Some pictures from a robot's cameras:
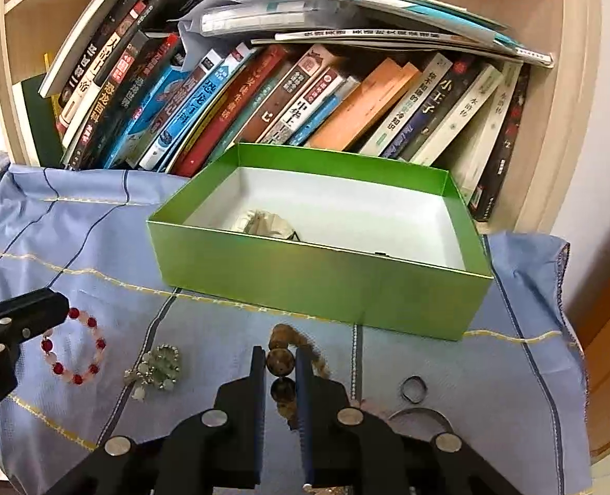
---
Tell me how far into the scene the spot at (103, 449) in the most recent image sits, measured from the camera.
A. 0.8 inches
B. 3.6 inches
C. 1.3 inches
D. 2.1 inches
D
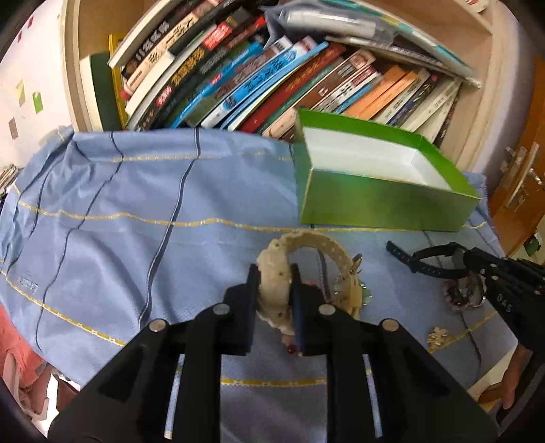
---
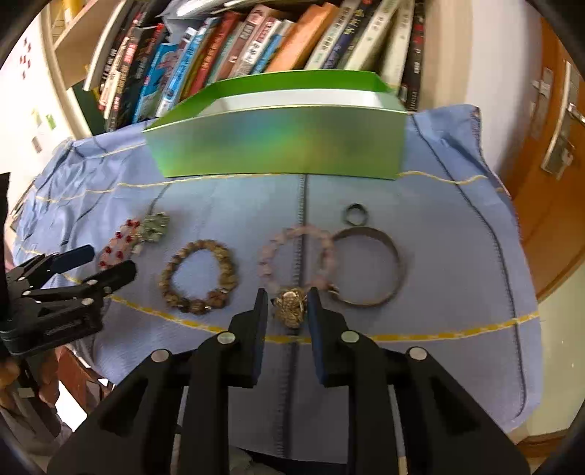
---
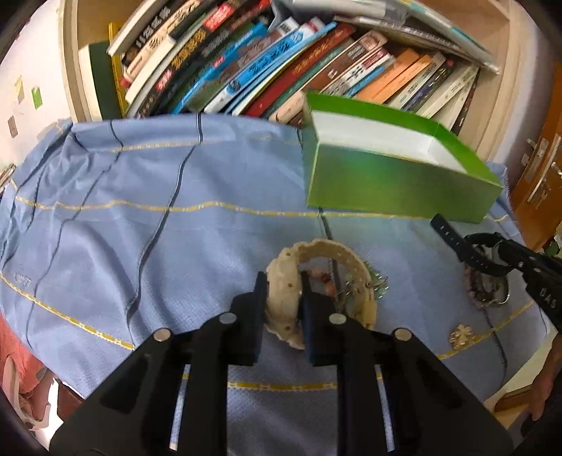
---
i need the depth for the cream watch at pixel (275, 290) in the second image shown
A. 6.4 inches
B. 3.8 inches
B
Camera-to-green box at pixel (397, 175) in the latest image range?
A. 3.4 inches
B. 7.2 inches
B
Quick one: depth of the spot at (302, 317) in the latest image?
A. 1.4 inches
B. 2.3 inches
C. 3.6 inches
C
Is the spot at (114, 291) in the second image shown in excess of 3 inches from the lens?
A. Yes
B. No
A
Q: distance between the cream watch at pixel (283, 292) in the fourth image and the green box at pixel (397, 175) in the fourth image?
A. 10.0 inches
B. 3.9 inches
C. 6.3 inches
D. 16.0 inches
C
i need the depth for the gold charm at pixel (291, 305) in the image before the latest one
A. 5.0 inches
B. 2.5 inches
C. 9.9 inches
A
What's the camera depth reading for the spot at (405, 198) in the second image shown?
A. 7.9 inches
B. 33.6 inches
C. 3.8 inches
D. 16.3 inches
A
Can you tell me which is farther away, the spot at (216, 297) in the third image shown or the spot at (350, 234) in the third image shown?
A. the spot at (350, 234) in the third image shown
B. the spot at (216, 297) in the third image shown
A
